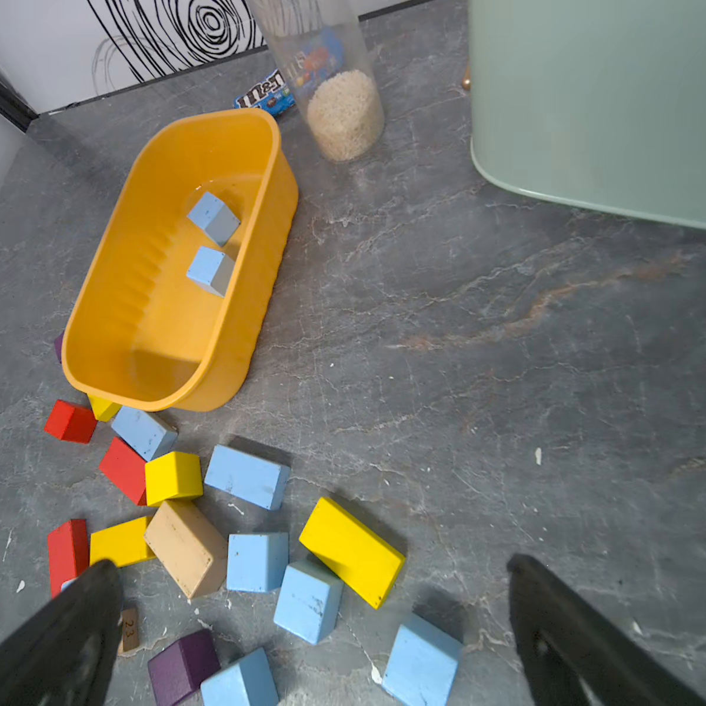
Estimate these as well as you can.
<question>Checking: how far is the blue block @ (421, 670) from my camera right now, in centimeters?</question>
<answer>19.7 cm</answer>
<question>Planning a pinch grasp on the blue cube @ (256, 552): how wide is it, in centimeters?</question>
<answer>3.9 cm</answer>
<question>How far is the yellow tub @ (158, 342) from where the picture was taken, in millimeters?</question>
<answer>378 mm</answer>
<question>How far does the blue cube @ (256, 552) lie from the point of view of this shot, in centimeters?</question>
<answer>24.7 cm</answer>
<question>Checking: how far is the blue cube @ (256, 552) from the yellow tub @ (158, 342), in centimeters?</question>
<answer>21.3 cm</answer>
